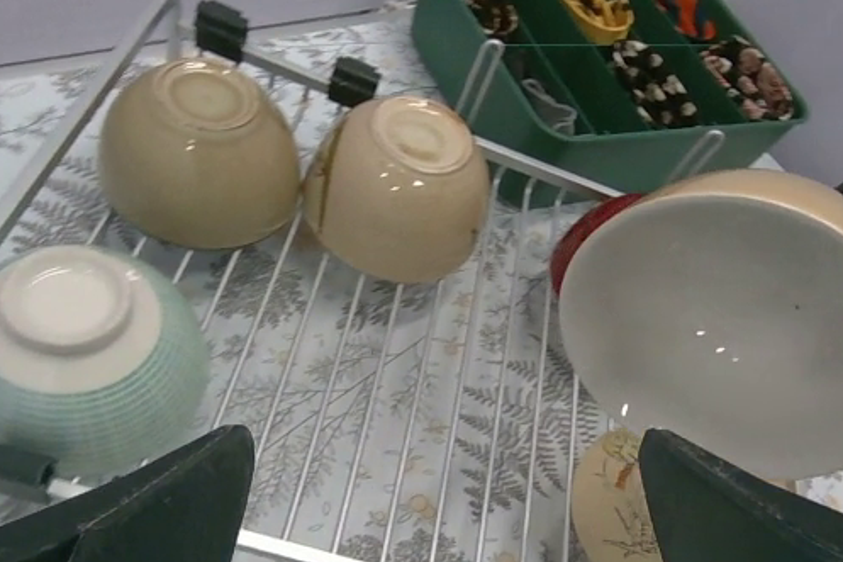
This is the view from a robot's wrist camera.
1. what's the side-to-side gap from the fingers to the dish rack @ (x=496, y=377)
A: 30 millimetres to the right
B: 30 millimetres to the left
A: 30 millimetres to the right
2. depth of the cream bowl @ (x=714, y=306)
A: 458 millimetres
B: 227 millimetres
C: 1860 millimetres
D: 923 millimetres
B: 227 millimetres
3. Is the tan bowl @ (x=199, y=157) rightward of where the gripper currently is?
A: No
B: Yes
A: No
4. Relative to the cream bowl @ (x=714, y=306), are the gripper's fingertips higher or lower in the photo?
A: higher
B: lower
B: lower
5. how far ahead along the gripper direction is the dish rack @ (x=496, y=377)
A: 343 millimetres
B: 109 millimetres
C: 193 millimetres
C: 193 millimetres
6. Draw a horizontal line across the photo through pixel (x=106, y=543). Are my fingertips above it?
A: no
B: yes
B: yes
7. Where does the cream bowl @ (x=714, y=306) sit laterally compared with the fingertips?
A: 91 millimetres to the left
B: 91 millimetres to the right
B: 91 millimetres to the right
